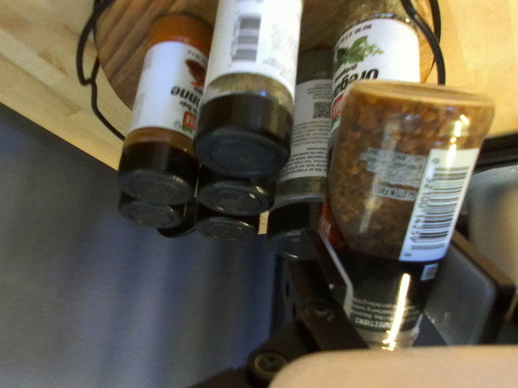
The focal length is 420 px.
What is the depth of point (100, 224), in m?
0.68
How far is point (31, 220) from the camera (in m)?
0.60
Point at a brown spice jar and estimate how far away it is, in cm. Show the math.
Pixel: (407, 118)
Edges: (381, 256), (423, 84)
Apparent span = √((423 - 381)² + (256 - 84)²) = 177 px
Physical span ≈ 4.9 cm
Depth = focal length · physical span / apparent span = 420 · 4.9 / 177 = 11.6 cm
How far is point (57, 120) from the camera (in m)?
0.45
